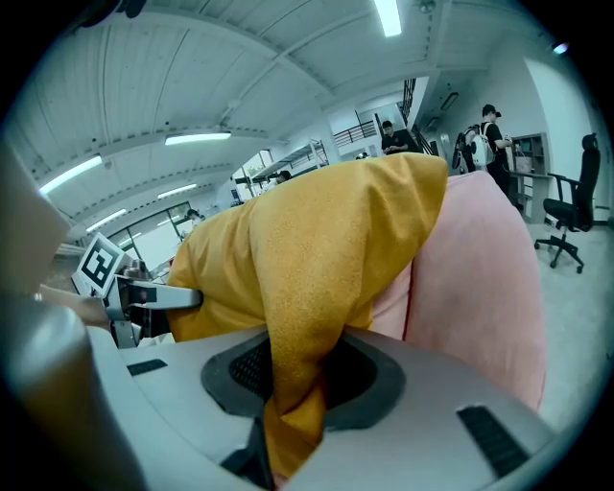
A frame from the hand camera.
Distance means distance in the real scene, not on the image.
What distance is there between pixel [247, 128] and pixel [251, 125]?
0.15 metres
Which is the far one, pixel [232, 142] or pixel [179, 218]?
pixel [179, 218]
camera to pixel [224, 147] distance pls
2.81 metres
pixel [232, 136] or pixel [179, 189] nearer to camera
pixel [232, 136]
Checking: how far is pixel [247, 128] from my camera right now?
2.52 metres
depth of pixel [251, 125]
2.46 metres
